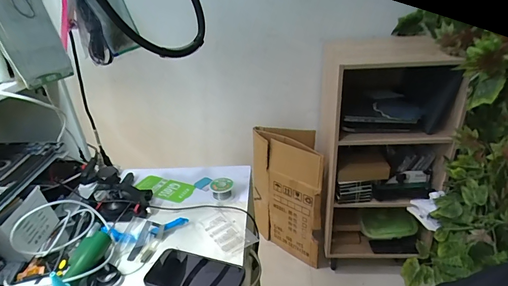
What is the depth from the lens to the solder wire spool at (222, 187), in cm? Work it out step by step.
Opposite edges: (209, 185), (233, 185)
True size across the line of sight ~ 5.2 cm
Size in pixels = 233 - 209 = 24 px
Focal length ~ 320 px
Depth = focal length * true size / size in pixels = 320 * 5.2 / 24 = 69.3 cm
